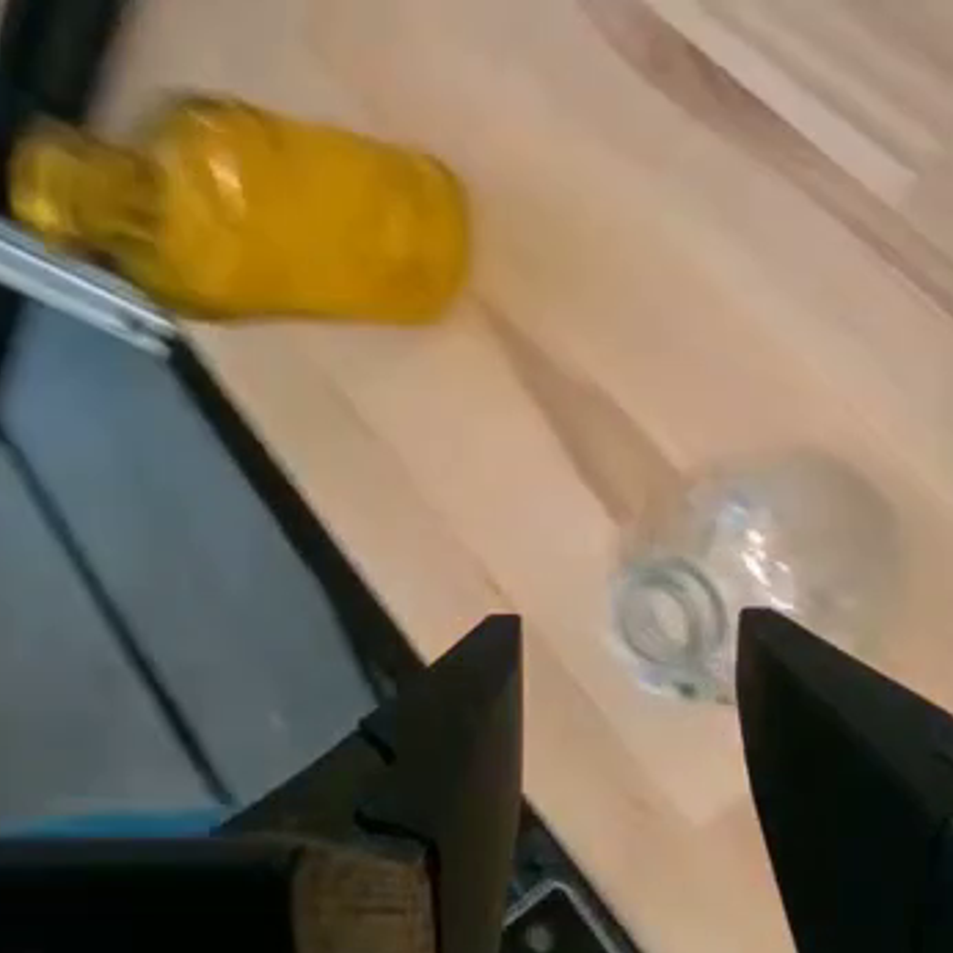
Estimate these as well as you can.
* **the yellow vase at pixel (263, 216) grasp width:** 5.9 centimeters
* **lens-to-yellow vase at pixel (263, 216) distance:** 25.0 centimeters
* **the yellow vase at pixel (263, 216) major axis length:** 13.4 centimeters
